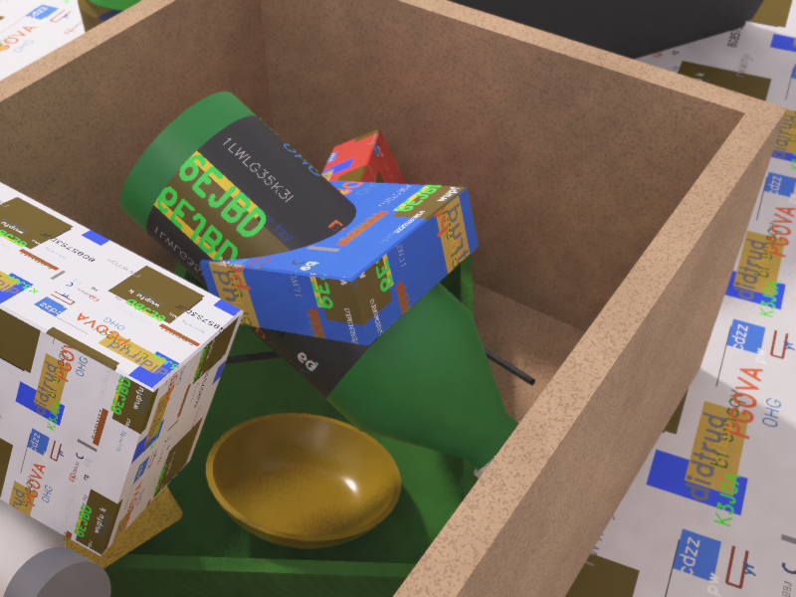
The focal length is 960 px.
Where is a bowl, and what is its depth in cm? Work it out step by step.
Position in the image: (302, 480)
Edge pixels: (207, 480), (400, 480)
Size in pixels = 400 - 207 = 193 px
True size ~ 8.9 cm
Distance = focal length * true size / size in pixels = 960 * 8.9 / 193 = 44.3 cm
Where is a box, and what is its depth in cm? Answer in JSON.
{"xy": [354, 265], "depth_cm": 34.6}
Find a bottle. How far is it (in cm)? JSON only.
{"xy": [285, 206], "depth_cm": 37.4}
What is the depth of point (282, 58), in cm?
55.8
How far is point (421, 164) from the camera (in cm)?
54.5
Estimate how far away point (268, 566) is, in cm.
40.7
